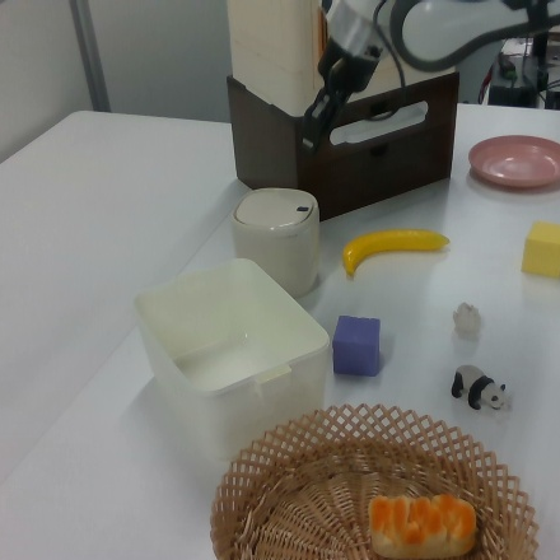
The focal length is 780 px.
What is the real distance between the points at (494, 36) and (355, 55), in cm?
21.0
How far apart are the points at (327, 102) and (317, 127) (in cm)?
3.6
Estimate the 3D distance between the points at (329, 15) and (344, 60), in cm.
6.1
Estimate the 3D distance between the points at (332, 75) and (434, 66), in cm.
17.9
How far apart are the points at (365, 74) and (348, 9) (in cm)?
9.0
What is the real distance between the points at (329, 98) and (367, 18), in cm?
12.3
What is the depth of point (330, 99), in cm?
104.8
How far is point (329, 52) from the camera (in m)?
1.025
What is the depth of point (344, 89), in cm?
104.0
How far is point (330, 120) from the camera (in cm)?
108.7
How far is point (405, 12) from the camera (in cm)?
86.8
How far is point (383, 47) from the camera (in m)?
0.998
